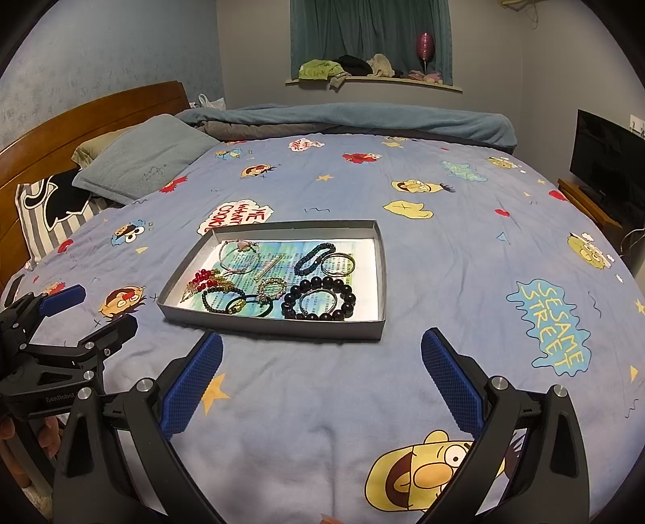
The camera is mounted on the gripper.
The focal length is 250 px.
In camera coordinates, the point at (468, 445) has a depth of 144 millimeters.
The picture puts the point at (175, 137) at a depth of 939 millimeters.
The point at (164, 119) has a depth from the camera of 957 millimeters.
Comparing the point at (482, 119) and the point at (503, 114), the smaller distance from the camera belongs to the point at (482, 119).
